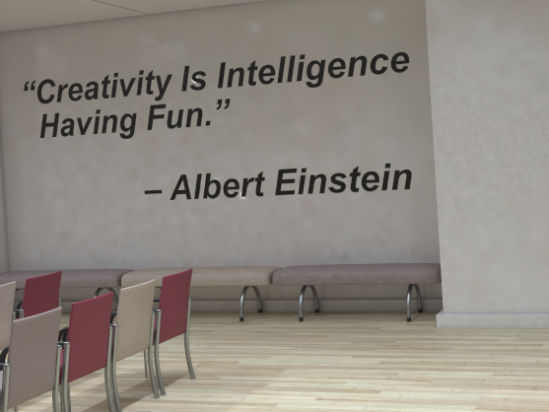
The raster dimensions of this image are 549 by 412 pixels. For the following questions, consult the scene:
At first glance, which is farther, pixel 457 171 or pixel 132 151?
pixel 132 151

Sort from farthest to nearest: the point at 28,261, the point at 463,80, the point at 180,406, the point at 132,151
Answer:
the point at 28,261 → the point at 132,151 → the point at 463,80 → the point at 180,406

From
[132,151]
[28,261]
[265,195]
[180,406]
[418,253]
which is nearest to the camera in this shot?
[180,406]

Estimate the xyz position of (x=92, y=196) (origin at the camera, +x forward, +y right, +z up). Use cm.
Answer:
(1087, -220, 12)

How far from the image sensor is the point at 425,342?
7.81m

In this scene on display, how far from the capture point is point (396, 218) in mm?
9384

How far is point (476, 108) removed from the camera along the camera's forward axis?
8.12 meters

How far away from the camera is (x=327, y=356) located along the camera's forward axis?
7.58m

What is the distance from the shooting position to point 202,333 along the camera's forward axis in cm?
903

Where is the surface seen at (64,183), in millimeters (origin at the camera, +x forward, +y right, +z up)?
(11015, -2558, 281)

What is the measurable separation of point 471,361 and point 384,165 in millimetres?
2960

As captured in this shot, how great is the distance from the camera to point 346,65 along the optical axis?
373 inches

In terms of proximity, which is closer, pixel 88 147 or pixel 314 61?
pixel 314 61

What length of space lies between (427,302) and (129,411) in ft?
12.9

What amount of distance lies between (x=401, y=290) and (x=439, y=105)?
222 centimetres

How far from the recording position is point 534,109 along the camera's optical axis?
790 cm

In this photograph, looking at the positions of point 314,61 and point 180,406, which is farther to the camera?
point 314,61

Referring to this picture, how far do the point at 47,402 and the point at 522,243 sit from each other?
433 centimetres

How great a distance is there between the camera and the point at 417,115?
9208mm

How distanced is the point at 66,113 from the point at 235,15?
2523 millimetres

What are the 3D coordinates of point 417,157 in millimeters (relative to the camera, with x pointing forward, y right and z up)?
(9243, 1527, 521)

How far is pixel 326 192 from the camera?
31.7 feet

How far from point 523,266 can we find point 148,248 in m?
4.60
